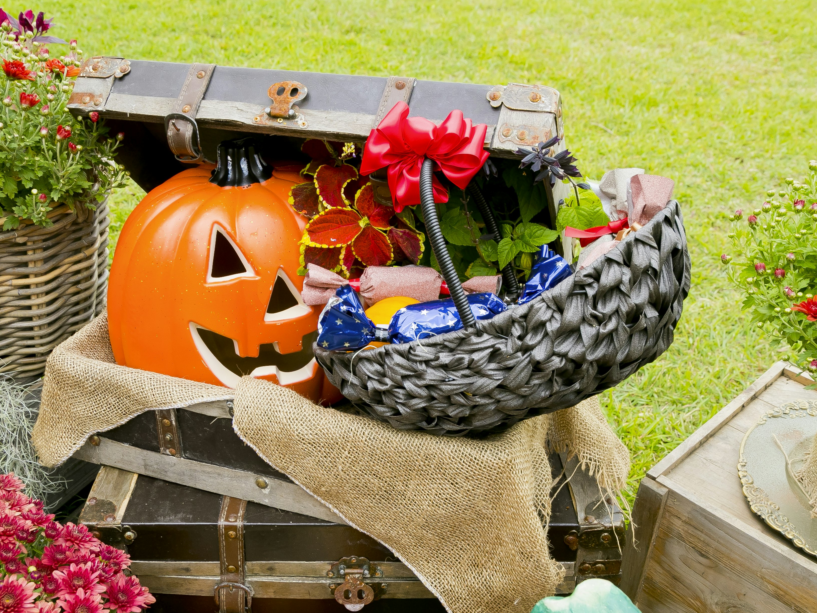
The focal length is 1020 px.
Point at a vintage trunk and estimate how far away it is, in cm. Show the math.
Location: (288, 110)
Endpoints: (69, 106), (561, 118)
Size in the image = sqrt((561 - 69)**2 + (118 - 106)**2) = 492 px
Actual size ~ 55.7 cm
Distance from the camera = focal length * actual size / size in the image = 1020 * 55.7 / 492 = 115.5 cm
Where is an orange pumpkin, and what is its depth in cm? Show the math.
Location: (216, 278)
Endpoints: (220, 146), (224, 384)
Size in the image = sqrt((224 - 220)**2 + (384 - 146)**2) = 238 px
Actual size ~ 28.6 cm
Distance from the camera = focal length * actual size / size in the image = 1020 * 28.6 / 238 = 122.6 cm
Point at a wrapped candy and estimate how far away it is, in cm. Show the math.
Location: (402, 323)
Endpoints: (318, 328), (504, 309)
Size in the image = sqrt((504 - 318)**2 + (328 - 309)**2) = 187 px
Actual size ~ 19.4 cm
Distance from the camera = focal length * actual size / size in the image = 1020 * 19.4 / 187 = 105.8 cm
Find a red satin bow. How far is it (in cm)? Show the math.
Location: (419, 145)
Endpoints: (363, 157), (488, 152)
Size in the image = sqrt((488 - 363)**2 + (157 - 152)**2) = 125 px
Actual size ~ 12.7 cm
Distance from the camera = focal length * actual size / size in the image = 1020 * 12.7 / 125 = 103.6 cm
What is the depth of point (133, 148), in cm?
135.3
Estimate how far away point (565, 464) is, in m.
1.219
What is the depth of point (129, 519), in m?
1.192
